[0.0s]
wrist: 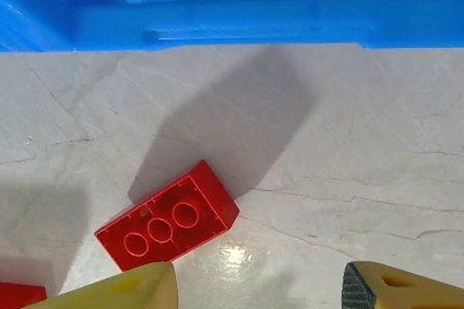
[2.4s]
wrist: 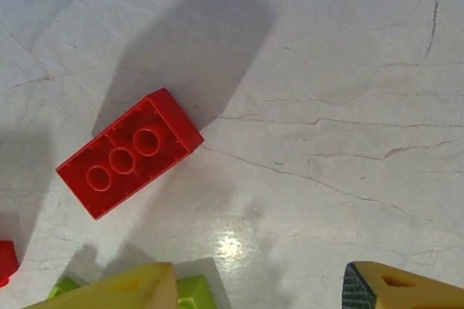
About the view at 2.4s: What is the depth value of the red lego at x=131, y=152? 19.5 centimetres
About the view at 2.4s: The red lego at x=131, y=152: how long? 6.7 centimetres
